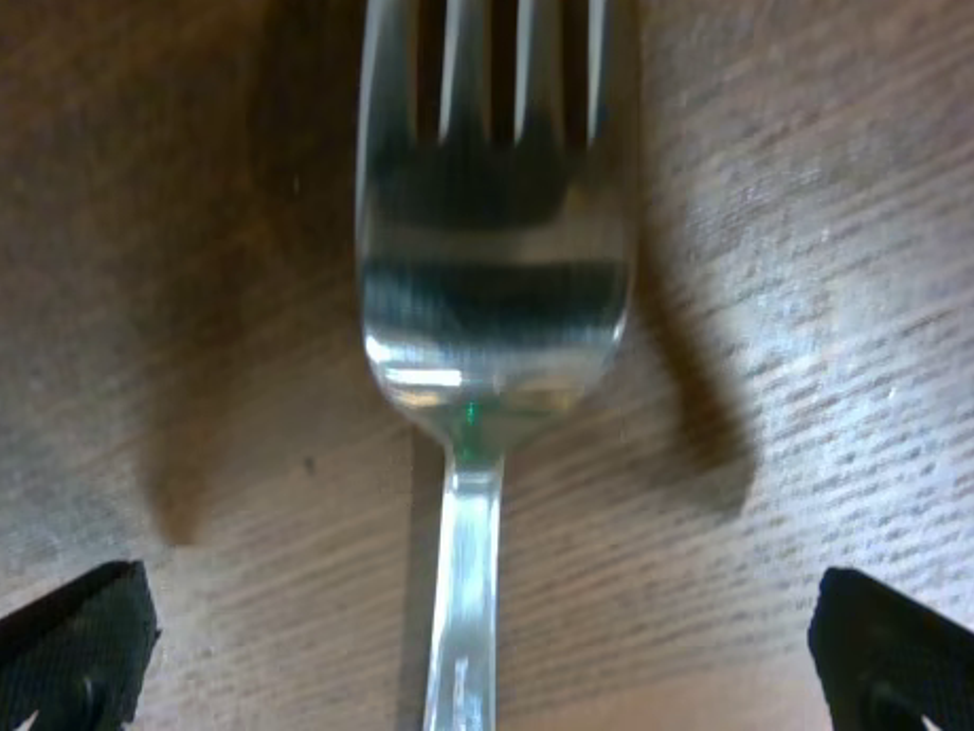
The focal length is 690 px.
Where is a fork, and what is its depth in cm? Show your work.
Location: (494, 221)
Opposite edges: (367, 349), (612, 349)
Span in pixels = 612 − 367 = 245 px
Actual span ≈ 2.7 cm
Depth = focal length × actual span ÷ span in pixels = 690 × 2.7 ÷ 245 = 7.6 cm
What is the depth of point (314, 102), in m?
0.072
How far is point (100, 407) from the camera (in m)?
0.088
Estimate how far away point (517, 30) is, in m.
0.068
